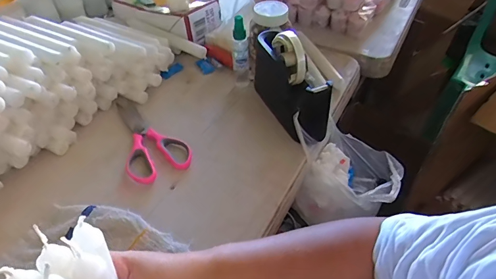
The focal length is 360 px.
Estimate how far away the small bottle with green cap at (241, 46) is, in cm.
64.0
